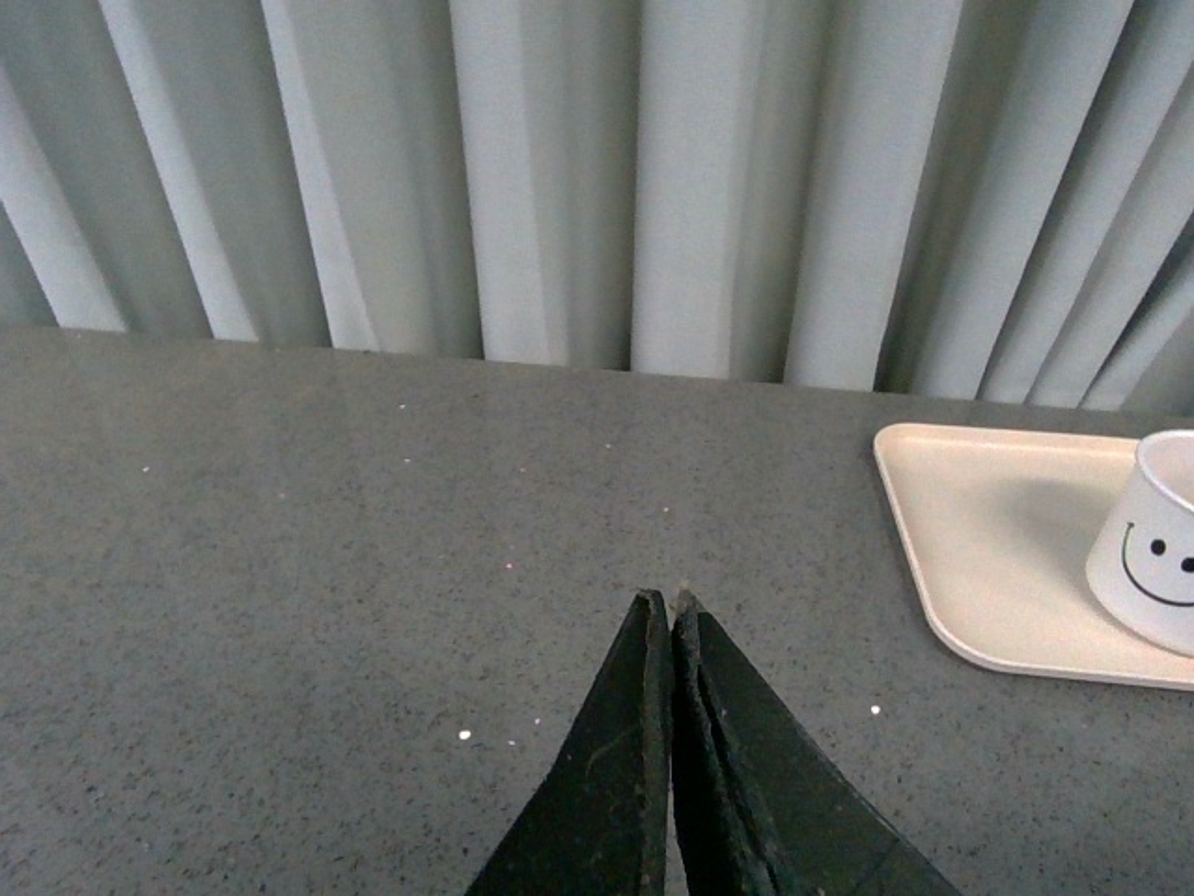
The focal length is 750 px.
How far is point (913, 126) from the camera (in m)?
0.470
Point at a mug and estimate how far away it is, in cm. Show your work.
Pixel: (1142, 555)
Opposite edges: (1139, 443), (1139, 633)
Span in pixels = 633 - 443 = 190 px
Real span ~ 9.9 cm
Depth = focal length * real span / span in pixels = 750 * 9.9 / 190 = 39.1 cm
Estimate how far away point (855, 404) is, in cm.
59.2
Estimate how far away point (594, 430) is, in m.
0.555
